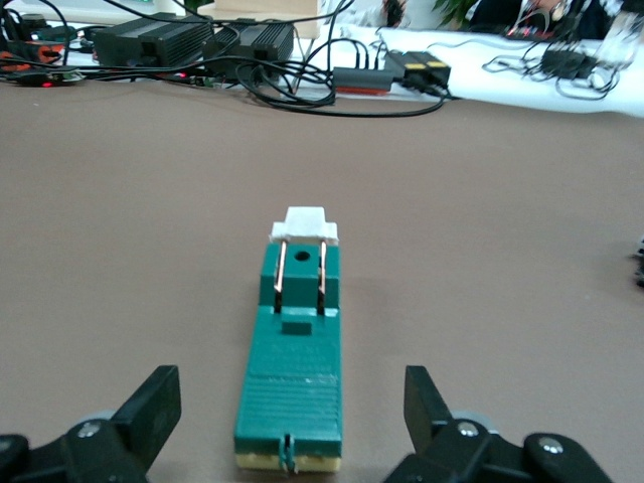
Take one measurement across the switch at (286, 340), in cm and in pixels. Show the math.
Physical span ≈ 4.2 cm
Endpoints: (252, 340), (340, 340)
Apparent span = 340 - 252 = 88 px
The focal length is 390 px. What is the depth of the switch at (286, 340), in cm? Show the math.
Distance from the camera = focal length · physical span / apparent span = 390 · 4.2 / 88 = 18.6 cm
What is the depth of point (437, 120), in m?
0.519
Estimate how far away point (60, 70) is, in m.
0.553
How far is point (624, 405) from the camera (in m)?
0.201
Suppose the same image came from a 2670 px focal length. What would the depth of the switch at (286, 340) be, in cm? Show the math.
Distance from the camera = focal length · physical span / apparent span = 2670 · 4.2 / 88 = 127.4 cm
